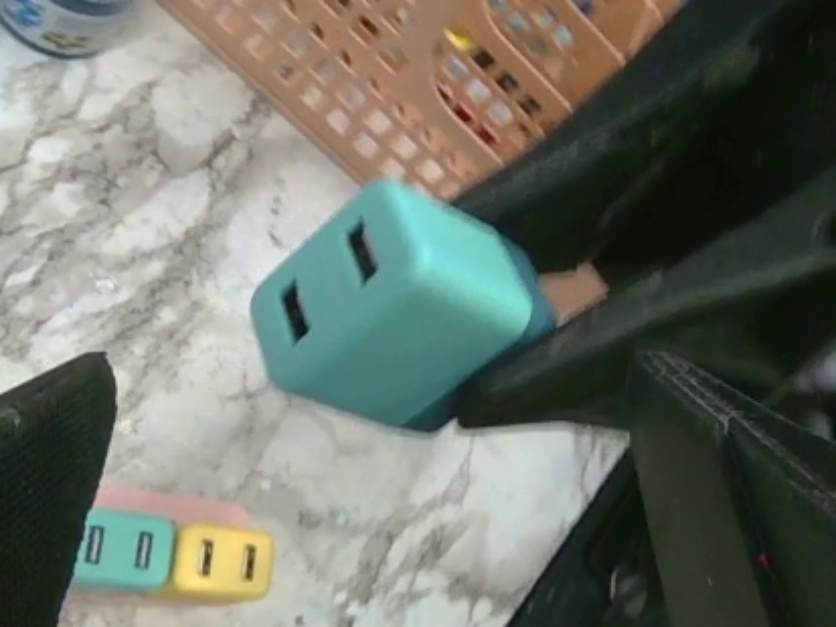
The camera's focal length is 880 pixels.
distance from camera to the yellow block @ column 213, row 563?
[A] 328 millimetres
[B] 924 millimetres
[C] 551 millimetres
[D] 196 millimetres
A
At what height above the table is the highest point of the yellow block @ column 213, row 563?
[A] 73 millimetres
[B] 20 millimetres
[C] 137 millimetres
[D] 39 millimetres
A
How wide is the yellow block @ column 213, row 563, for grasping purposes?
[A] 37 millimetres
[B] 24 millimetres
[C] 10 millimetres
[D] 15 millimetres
A
